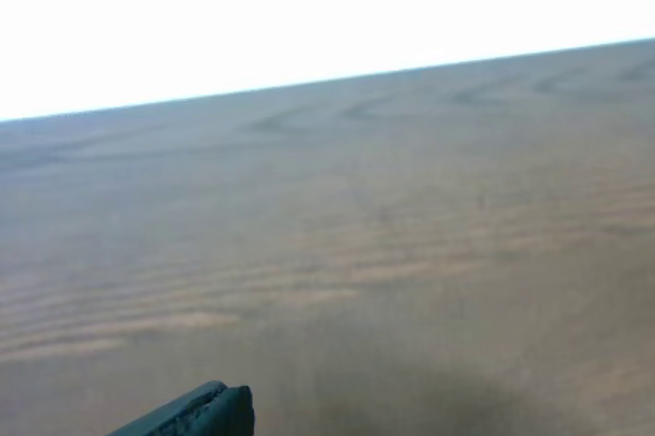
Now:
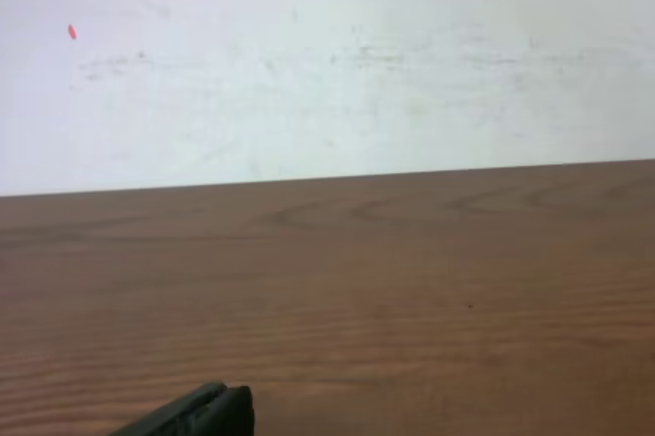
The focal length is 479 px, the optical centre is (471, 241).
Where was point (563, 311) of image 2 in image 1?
[582, 201]
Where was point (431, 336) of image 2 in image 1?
[440, 235]
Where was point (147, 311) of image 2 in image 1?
[137, 230]
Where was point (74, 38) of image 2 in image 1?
out of view
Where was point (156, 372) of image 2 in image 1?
[152, 289]
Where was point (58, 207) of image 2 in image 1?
[32, 131]
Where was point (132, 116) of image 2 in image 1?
[91, 21]
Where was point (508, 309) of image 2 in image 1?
[523, 201]
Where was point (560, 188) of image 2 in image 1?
[573, 73]
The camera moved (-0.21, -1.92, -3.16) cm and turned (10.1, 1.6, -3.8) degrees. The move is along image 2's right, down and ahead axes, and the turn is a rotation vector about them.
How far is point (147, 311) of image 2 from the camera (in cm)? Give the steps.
Same point in image 1: (137, 230)
Lens distortion: small
Without the rotation = (137, 230) rotated by (-10.1, -1.6, 3.8) degrees = (113, 292)
Disparity in x = 113 − 147 = -34 px
Pixels from centre = 113 − 471 = -358 px
Depth = (focal length × move right − pixels from centre × move ahead) ÷ disparity = (479 × (-0.21) − (-358) × (-3.16)) ÷ (-34) = (-100.59 − 1131.28) ÷ (-34) = -1231.87 ÷ (-34) = 36.2 cm
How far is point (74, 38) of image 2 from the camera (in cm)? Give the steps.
Same point in image 1: out of view, so can't triangulate
Depth ≈ 45.4 cm
